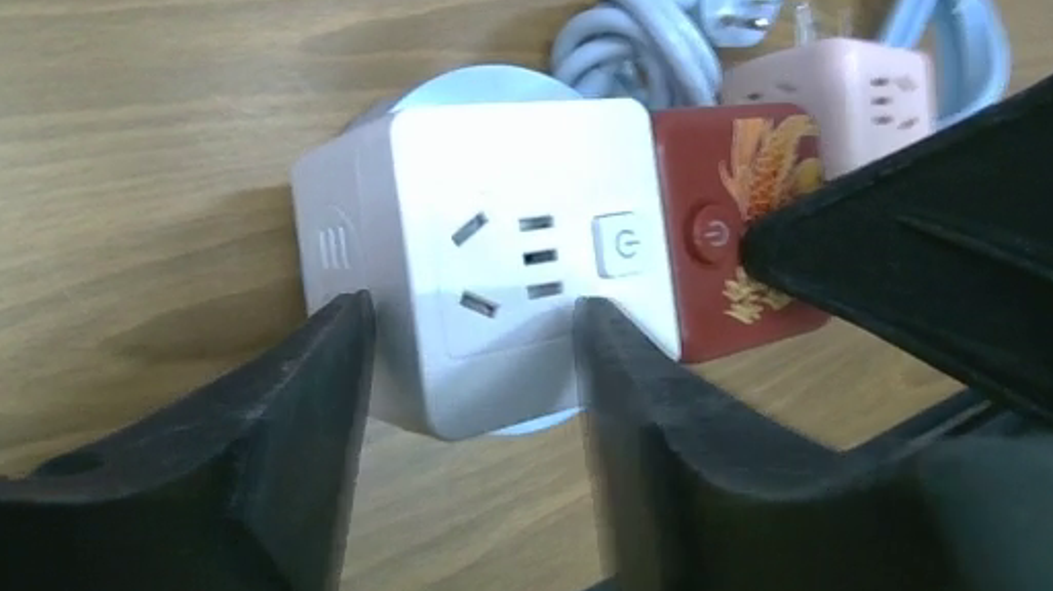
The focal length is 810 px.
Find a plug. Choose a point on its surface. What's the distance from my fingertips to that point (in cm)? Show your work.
Where the fingertips would meet: pixel (474, 310), depth ≈ 14.9 cm
Plug: pixel (481, 216), depth ≈ 14.3 cm
Ahead = object depth - fingertip depth = 14.3 - 14.9 = -0.6 cm
Right of the fingertips ≈ 0.1 cm
Down from the fingertips ≈ -1.7 cm
Straight-line distance = √(ahead² + right² + down²) = √((-0.6)² + 0.1² + (-1.7)²) = 1.8 cm
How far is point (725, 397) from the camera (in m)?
0.095
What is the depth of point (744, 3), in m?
0.265
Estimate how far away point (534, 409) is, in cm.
14.7
